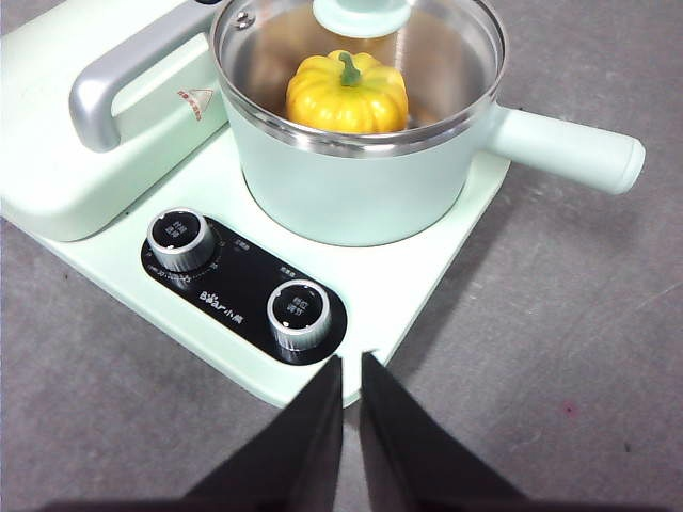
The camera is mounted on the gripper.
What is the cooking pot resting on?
The pot is on a pale green appliance with two knobs.
Please report how much more distance separates the camera from the spot at (409, 370) than from the spot at (271, 163). Reply in plain English.
5.7cm.
What depth would a depth sensor at the camera report for the pumpkin at (347, 93)? Reply in plain English.
About 29.3cm from the camera.
From this vantage point, how far off is the point at (363, 186)? Reply in plain English.
That's 24.5cm.
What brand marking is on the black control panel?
The word "Bear" with Chinese characters, in white
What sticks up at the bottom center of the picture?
Dark gripper fingers
